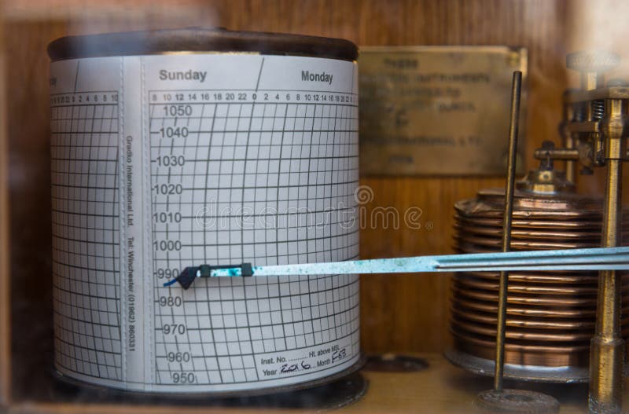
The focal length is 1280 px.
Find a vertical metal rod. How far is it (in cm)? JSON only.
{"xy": [508, 236], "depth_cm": 37.8}
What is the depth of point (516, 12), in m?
0.410
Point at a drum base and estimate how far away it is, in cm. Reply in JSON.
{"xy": [266, 401], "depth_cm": 36.5}
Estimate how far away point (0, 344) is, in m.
0.354
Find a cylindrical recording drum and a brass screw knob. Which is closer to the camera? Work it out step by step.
Cylindrical recording drum: pixel (202, 202), depth ≈ 35.9 cm
Brass screw knob: pixel (592, 66), depth ≈ 39.5 cm
Comparison: 35.9 < 39.5
Answer: cylindrical recording drum
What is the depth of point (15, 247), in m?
0.361
